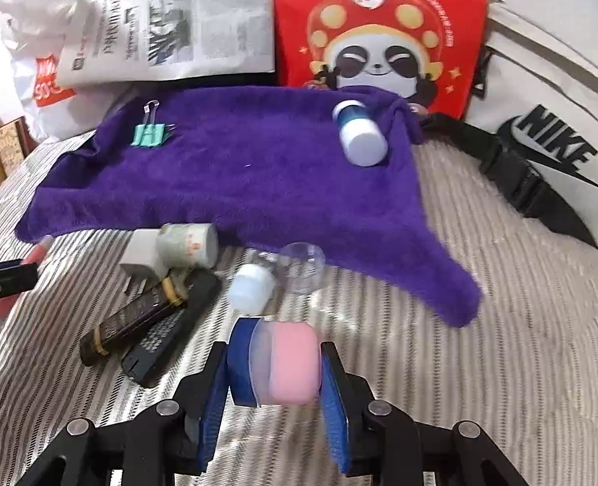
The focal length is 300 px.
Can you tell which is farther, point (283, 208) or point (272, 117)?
point (272, 117)

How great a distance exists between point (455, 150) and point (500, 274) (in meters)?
0.17

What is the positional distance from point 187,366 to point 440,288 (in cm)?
14.9

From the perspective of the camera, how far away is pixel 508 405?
128 mm

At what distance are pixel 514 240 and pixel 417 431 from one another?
22.7cm

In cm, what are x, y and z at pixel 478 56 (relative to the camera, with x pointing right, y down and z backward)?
(20.5, -21.4, -24.9)

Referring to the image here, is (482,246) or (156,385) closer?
(156,385)

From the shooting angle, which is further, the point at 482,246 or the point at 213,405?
the point at 482,246

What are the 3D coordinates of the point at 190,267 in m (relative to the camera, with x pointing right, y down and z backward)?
(-0.067, 0.015, -0.180)

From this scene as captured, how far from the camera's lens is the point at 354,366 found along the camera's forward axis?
15.0cm

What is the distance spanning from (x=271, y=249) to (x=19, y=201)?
360 millimetres

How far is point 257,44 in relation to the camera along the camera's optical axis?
0.29 m

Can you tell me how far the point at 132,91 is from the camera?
0.37 metres

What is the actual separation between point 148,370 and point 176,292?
4.6 centimetres

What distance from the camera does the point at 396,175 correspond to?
22.2 centimetres

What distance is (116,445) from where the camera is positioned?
0.178ft

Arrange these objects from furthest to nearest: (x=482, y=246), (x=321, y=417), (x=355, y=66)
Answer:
1. (x=355, y=66)
2. (x=482, y=246)
3. (x=321, y=417)

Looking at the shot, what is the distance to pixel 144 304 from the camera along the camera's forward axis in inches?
6.06

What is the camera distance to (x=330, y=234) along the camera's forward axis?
173 millimetres

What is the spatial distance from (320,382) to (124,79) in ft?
1.22

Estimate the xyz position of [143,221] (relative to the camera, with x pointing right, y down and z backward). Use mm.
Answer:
(-112, -18, -200)

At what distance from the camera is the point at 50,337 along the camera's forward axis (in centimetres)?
15.2

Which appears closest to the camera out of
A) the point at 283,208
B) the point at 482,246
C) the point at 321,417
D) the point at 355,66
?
the point at 321,417
